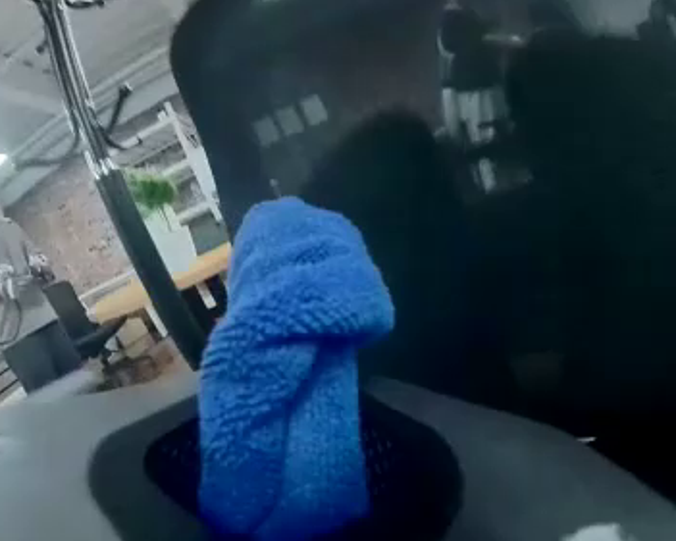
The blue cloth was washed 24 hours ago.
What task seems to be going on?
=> A robot seems to be handling a blue cloth.
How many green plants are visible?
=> One green plant
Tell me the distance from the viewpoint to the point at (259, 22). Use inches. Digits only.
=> 7.1
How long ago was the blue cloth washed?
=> The blue cloth was washed 24 hours ago.
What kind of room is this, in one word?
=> Office
